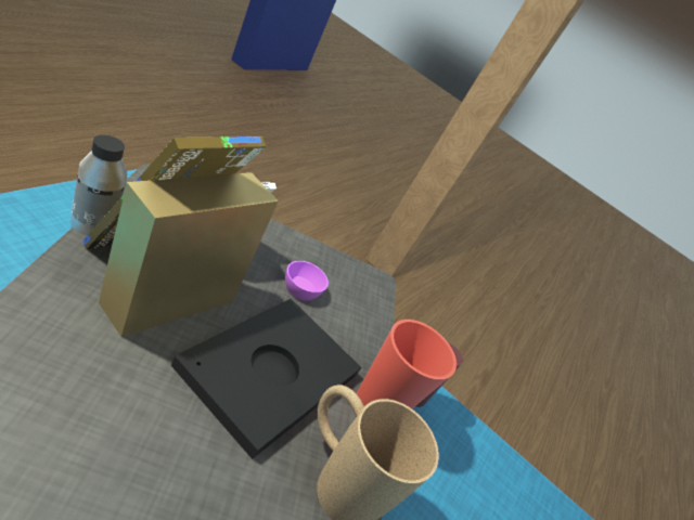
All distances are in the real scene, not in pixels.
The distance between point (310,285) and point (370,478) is 31.5 cm.
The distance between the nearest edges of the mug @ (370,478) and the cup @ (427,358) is 3.7 cm.
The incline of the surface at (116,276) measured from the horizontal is 90 deg.
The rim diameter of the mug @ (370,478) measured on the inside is 7.1 cm.
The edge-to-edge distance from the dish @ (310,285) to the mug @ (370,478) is 17.4 cm.
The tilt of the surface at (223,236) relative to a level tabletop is 90 deg.
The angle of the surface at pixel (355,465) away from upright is 2 deg.
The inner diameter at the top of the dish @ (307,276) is 5.4 cm.
